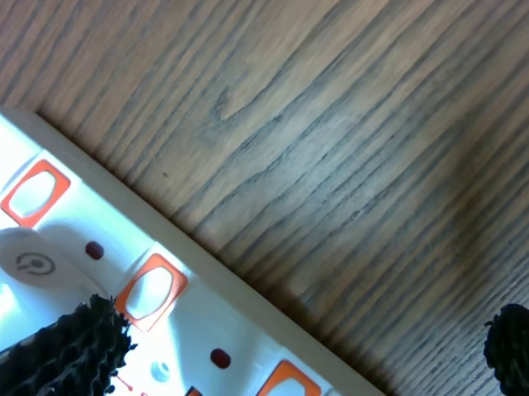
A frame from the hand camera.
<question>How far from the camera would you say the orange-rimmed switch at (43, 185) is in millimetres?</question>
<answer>129</answer>
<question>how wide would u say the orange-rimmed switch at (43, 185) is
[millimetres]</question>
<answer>21</answer>
